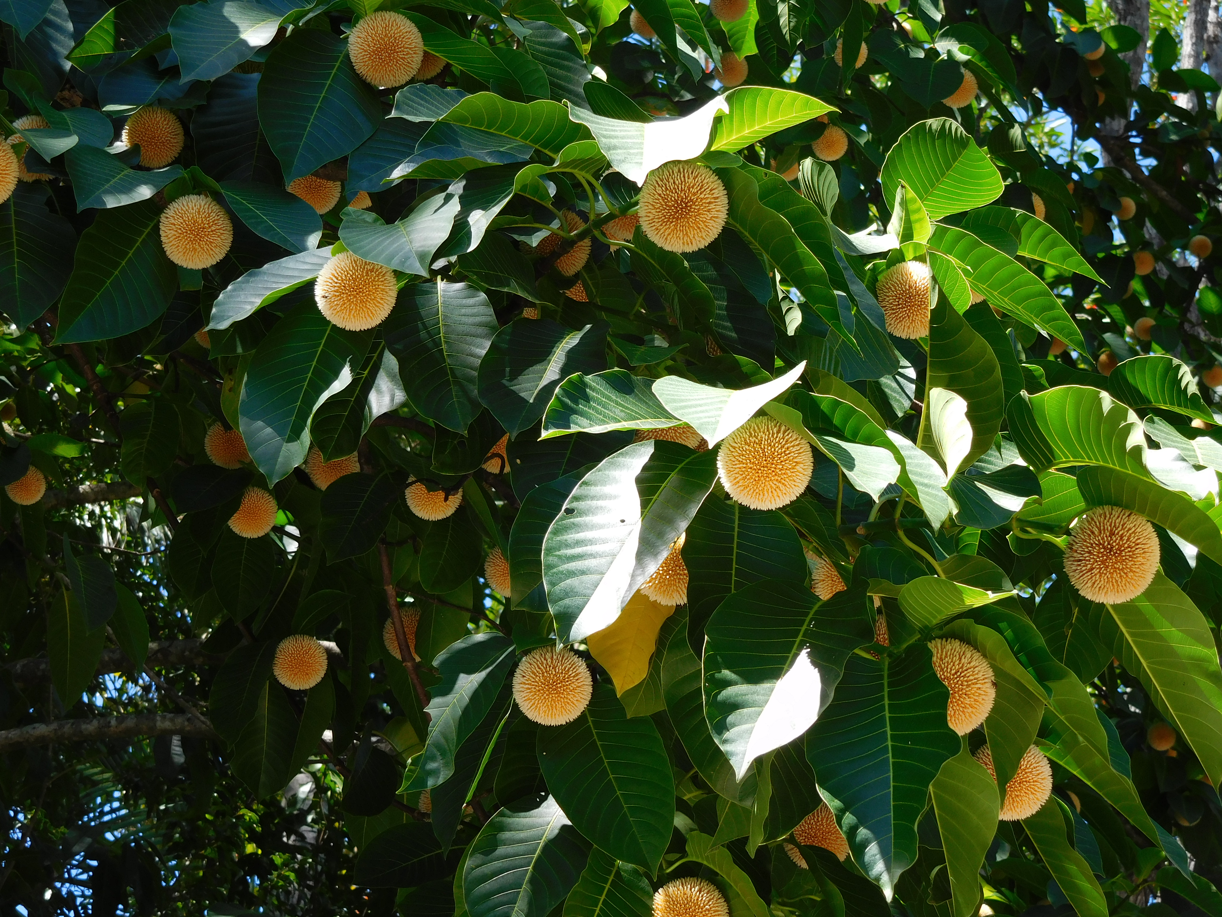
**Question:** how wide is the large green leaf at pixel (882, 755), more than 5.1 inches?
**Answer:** no

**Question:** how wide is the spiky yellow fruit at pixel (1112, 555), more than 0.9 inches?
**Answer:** yes

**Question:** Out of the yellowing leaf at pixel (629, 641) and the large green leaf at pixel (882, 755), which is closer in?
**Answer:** the large green leaf

